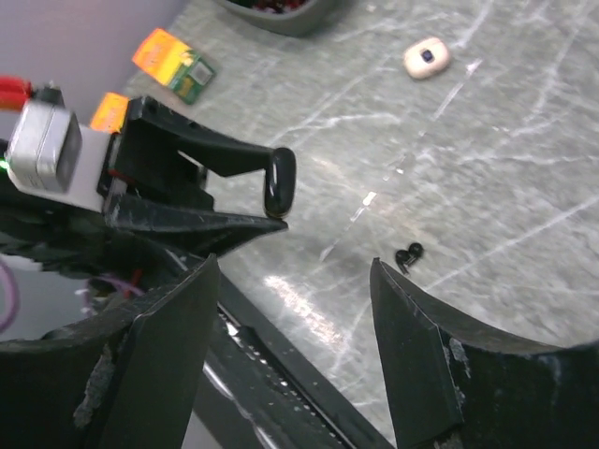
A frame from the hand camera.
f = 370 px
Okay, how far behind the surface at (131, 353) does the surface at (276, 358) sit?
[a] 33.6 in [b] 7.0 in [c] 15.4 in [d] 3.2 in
c
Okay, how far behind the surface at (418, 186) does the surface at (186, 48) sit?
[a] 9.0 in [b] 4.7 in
b
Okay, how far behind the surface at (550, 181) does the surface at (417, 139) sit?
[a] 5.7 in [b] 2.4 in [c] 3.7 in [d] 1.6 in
b
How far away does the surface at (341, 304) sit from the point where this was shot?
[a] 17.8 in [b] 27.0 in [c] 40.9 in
a
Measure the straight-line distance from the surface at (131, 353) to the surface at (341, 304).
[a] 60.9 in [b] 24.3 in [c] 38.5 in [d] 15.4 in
d
